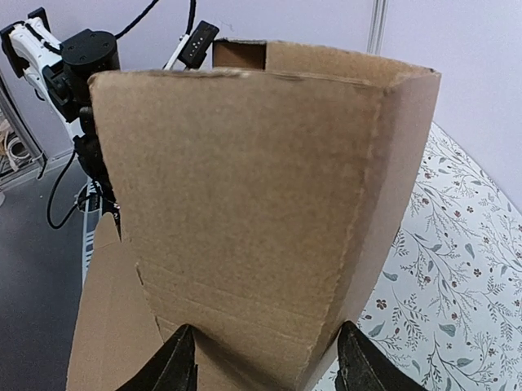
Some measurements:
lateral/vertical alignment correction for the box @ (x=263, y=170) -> Go 0.0 inches left and 2.7 inches up.
